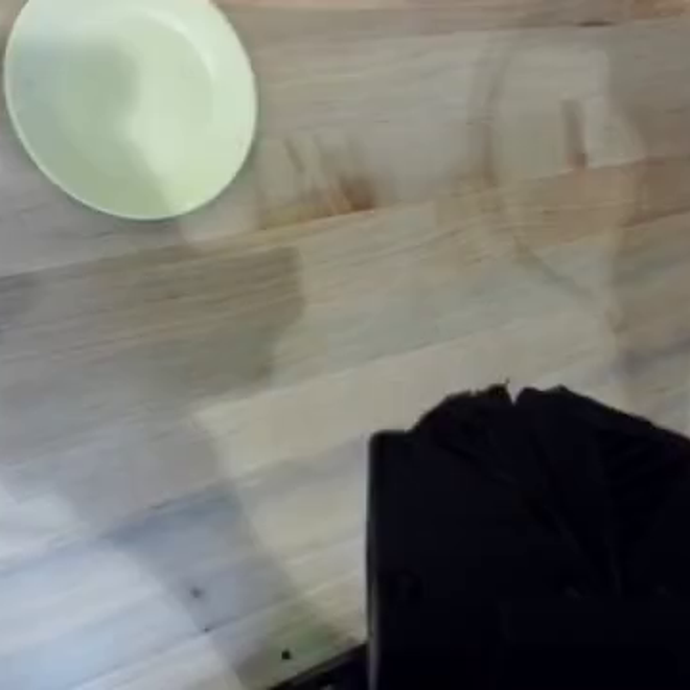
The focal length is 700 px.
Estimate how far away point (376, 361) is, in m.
0.430
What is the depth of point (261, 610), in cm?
43.3
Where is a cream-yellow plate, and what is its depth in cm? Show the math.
Position in the image: (131, 85)
Opposite edges: (8, 109), (255, 109)
Size in the image = 255 - 8 = 247 px
Real size ~ 11.5 cm
Depth = focal length * real size / size in the image = 700 * 11.5 / 247 = 32.6 cm
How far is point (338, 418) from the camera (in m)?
0.427
